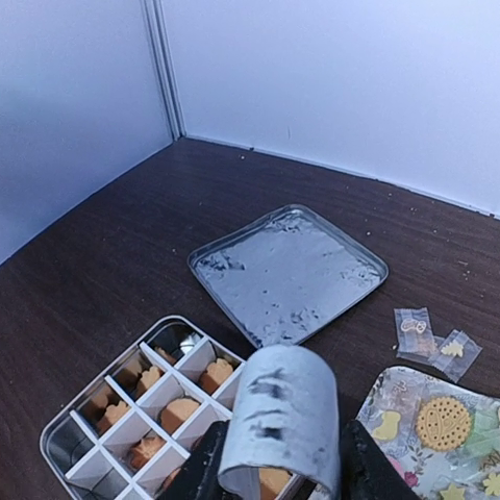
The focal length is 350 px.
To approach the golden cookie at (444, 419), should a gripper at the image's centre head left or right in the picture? right
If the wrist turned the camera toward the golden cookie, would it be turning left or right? right
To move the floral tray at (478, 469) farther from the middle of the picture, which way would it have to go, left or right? right
